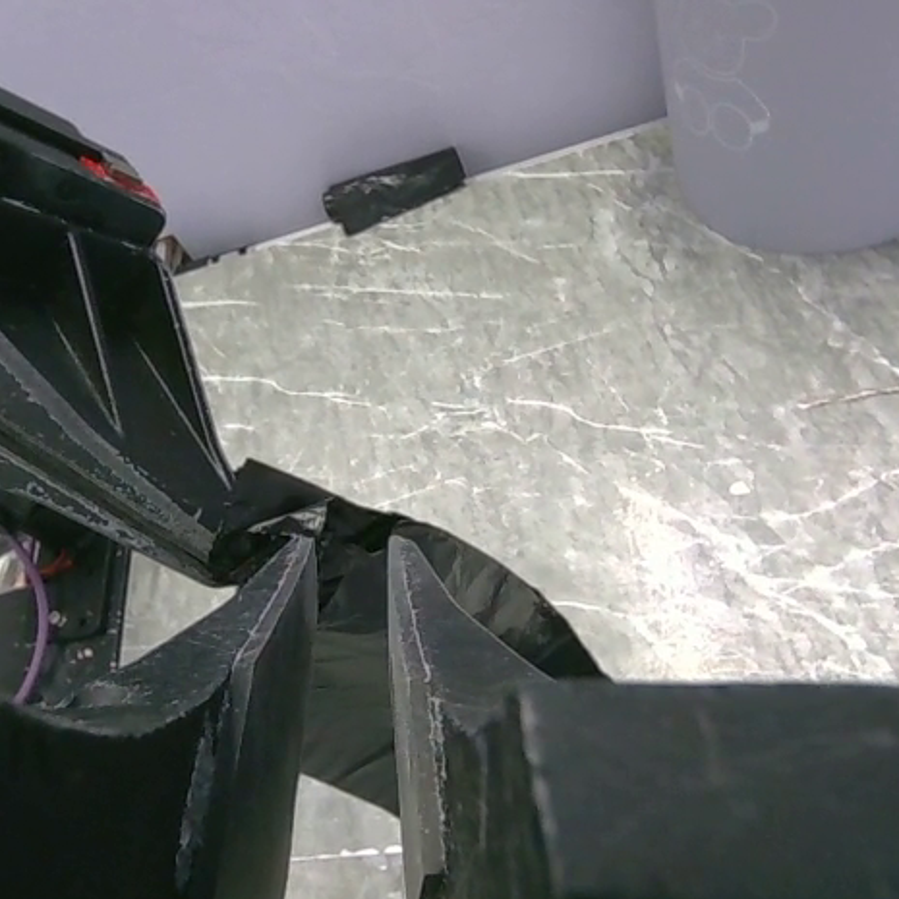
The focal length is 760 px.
**Measure the small black block for me, longest side. (in cm) Number only.**
12.6

